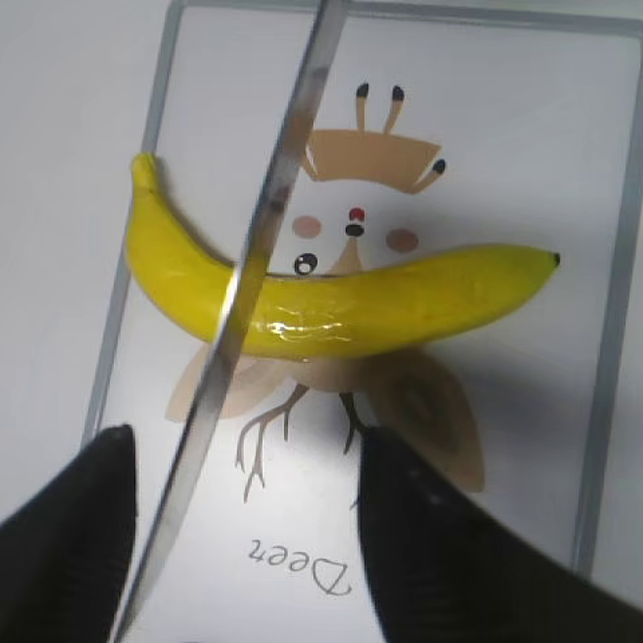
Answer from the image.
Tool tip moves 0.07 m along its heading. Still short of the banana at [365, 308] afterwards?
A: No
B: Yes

B

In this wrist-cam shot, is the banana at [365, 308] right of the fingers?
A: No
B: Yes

B

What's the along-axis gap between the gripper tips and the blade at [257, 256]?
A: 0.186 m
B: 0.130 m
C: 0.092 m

A

